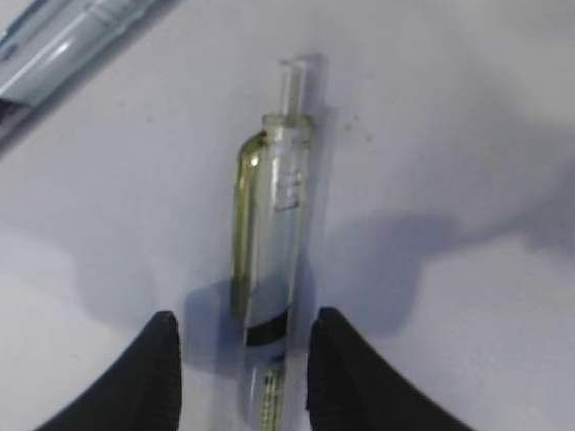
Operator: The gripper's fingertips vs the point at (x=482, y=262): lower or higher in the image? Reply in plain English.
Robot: In the image, the gripper's fingertips appear lower than the point at (x=482, y=262).
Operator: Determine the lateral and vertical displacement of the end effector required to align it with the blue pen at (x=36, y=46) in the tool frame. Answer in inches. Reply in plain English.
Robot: To line the gripper up with the blue pen at (x=36, y=46) in its own frame, it should move 1.6 in left and 2.5 in up.
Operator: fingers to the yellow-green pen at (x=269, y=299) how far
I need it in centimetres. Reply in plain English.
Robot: The yellow-green pen at (x=269, y=299) lies roughly 1.3 cm from the fingertips.
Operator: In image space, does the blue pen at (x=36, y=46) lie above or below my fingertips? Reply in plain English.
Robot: In the picture, the blue pen at (x=36, y=46) is above the fingertips.
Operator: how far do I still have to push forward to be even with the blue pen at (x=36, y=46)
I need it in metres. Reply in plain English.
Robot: The gripper's remaining advance to be level with the blue pen at (x=36, y=46) is 0.007 m.
